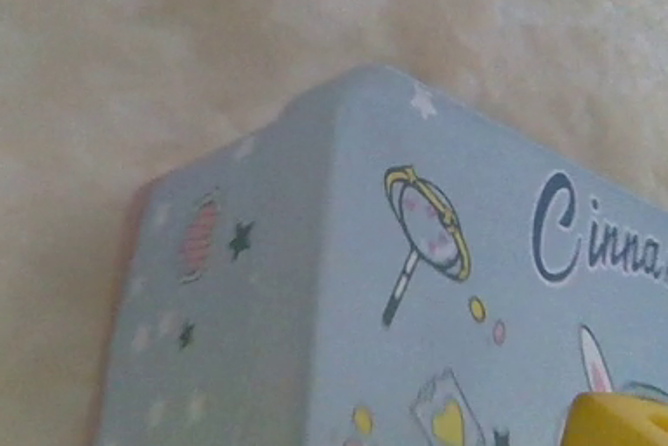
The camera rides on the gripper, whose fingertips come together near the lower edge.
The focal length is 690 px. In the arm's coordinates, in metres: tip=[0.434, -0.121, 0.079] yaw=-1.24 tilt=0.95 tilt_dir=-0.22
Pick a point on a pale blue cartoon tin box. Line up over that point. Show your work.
Pale blue cartoon tin box: at (376, 298)
Where the gripper would land: (244, 424)
Offset right in the picture ~ 0.016 m
Offset up in the picture ~ 0.018 m
Picture right, in the arm's axes = (cos(yaw), sin(yaw)) = (cos(-1.24), sin(-1.24)) = (0.325, -0.946)
Picture up, in the arm's axes = (-sin(yaw), cos(yaw)) = (0.946, 0.325)
Move = offset right * picture right + offset up * picture up = 0.016 * (0.325, -0.946) + 0.018 * (0.946, 0.325) = (0.022, -0.009) m
Target = tip + move = (0.434, -0.121) + (0.022, -0.009) = (0.456, -0.130) m
Length of the move = sqrt(0.022**2 + (-0.009)**2) = 0.024 m
Lined up before moving (within 0.02 m)? 0.024 >= 0.02, so no
